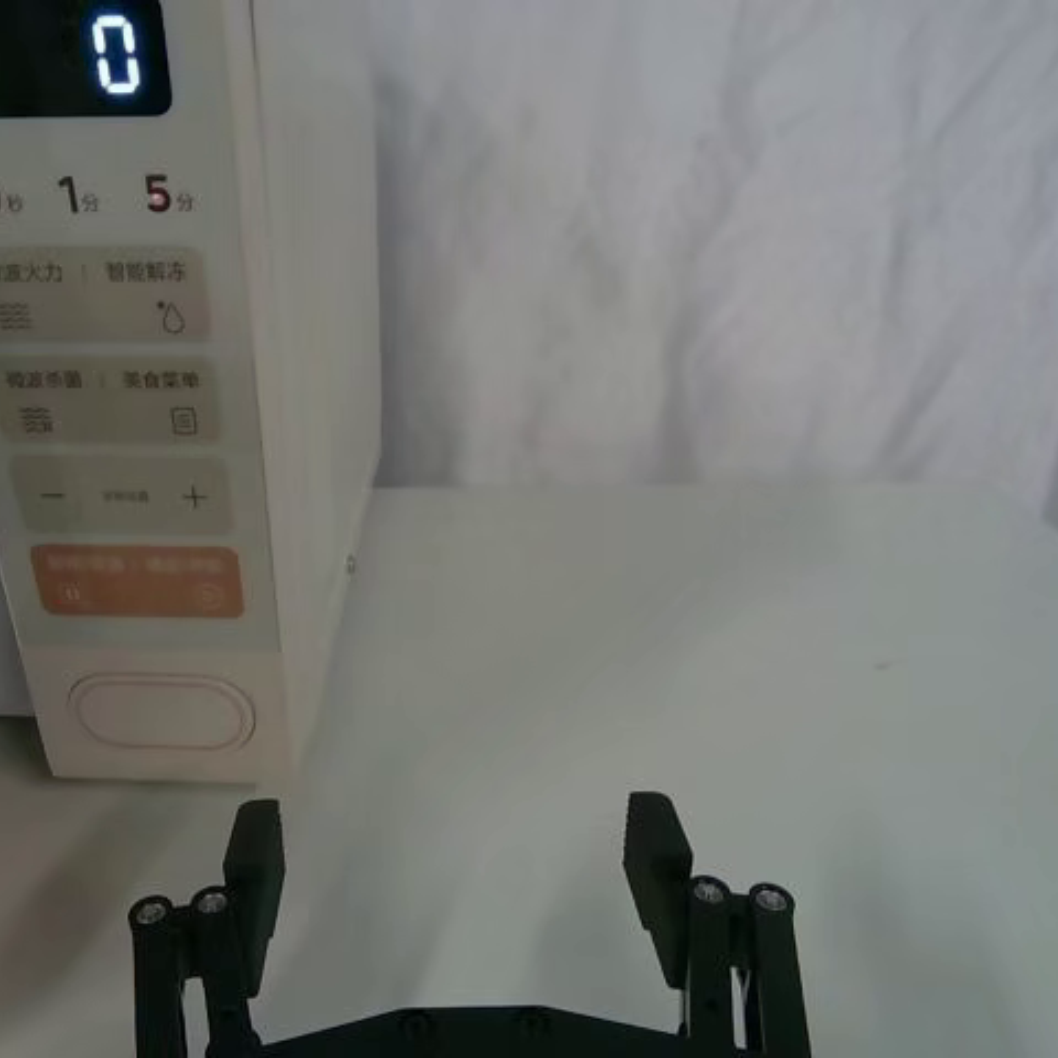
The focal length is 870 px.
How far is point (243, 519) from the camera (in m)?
0.232
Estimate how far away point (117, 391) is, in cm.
21.7
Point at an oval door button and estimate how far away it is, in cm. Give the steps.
Pixel: (162, 710)
Edge pixels: (71, 707), (253, 716)
Size in the image = √((253 − 71)² + (716 − 707)²) = 182 px
Real size ≈ 5.6 cm
Distance from the camera = focal length × real size / size in the image = 870 × 5.6 / 182 = 26.8 cm
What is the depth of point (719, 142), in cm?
50.2
